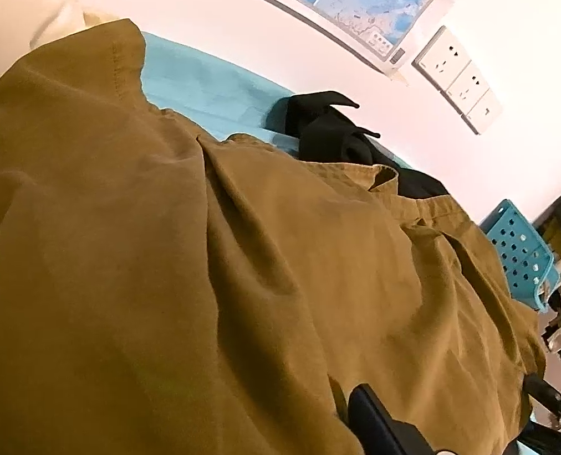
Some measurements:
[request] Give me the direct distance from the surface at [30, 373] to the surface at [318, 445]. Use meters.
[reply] about 0.072m
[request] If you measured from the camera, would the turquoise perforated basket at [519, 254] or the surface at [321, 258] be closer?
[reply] the surface at [321, 258]
